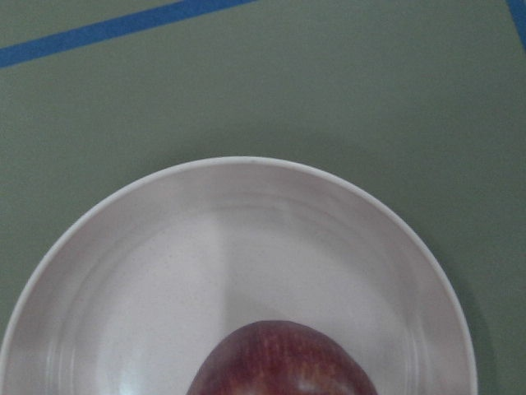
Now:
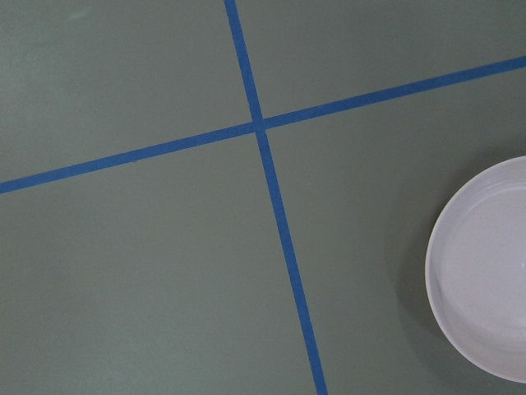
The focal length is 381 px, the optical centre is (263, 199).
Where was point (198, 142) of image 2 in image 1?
out of view
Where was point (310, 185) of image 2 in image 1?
out of view
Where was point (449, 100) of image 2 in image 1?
[92, 69]
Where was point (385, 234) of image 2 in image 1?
out of view
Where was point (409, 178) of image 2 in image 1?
[22, 217]
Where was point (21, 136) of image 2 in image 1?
out of view
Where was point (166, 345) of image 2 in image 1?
out of view
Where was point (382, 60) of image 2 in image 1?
out of view
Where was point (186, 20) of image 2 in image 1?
out of view
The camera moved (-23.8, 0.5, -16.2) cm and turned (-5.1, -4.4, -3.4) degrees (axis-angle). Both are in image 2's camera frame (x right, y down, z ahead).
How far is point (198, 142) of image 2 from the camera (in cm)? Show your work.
In image 1: out of view, so can't triangulate
Depth ≈ 35.8 cm
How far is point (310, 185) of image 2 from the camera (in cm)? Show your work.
In image 1: out of view, so can't triangulate
Depth ≈ 35.7 cm
